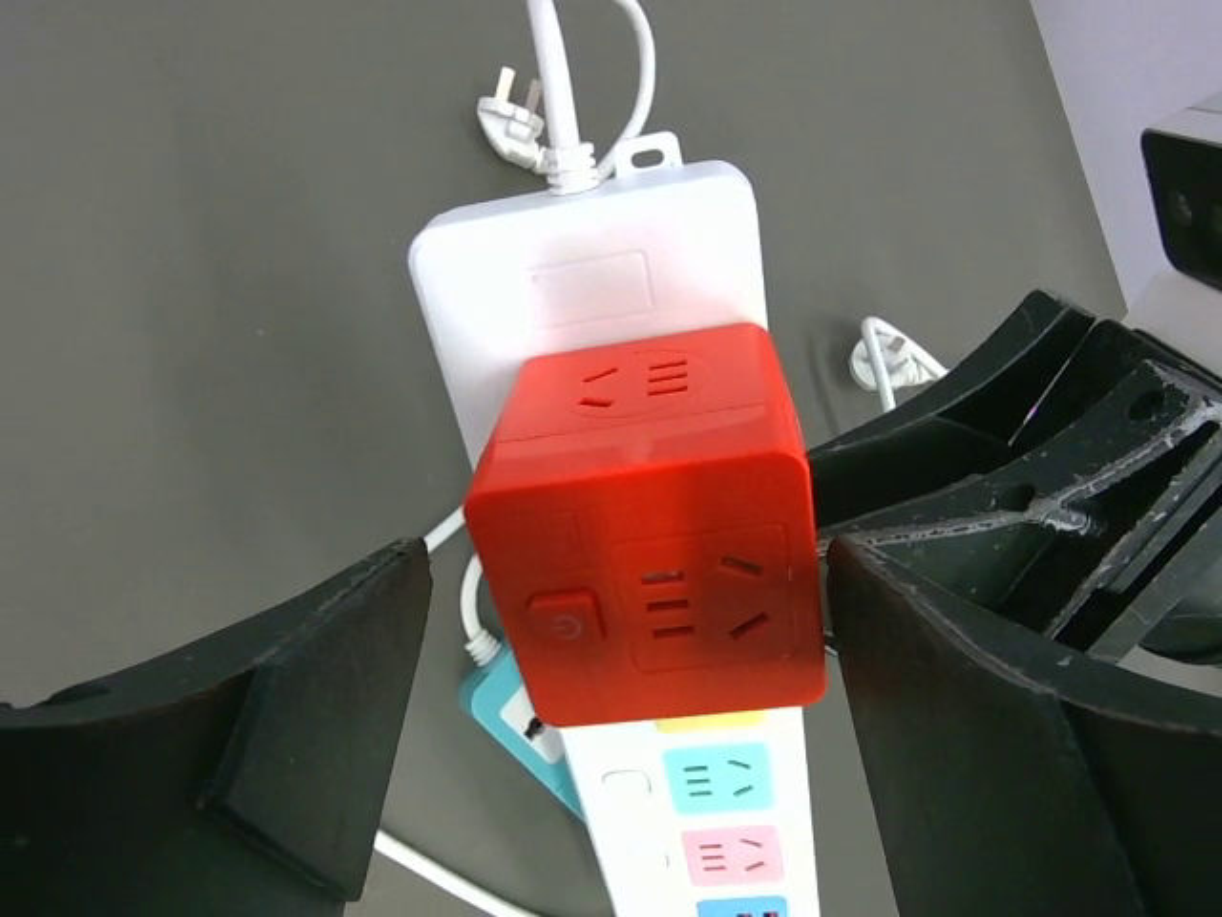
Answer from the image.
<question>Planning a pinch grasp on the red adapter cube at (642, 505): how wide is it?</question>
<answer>about 2.2 inches</answer>
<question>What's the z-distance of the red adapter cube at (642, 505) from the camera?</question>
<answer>about 4.8 inches</answer>
